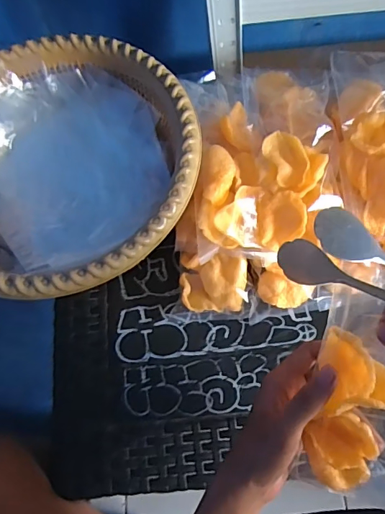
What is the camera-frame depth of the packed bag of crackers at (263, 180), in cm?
44.1
